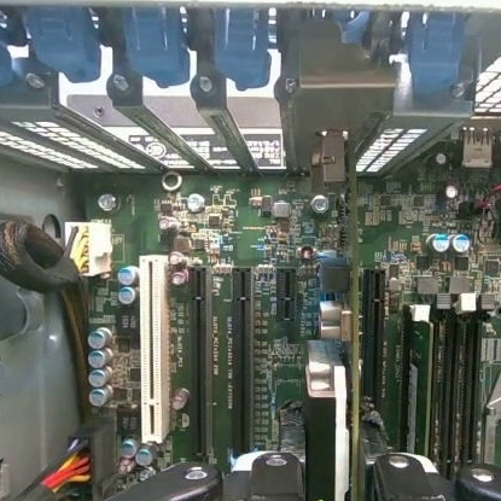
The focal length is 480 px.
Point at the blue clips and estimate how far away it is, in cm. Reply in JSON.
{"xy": [155, 42], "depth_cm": 9.9}
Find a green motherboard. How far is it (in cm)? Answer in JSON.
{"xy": [271, 223], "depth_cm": 22.5}
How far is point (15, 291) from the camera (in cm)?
17.8
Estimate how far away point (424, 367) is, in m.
0.20
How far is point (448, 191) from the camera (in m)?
0.21
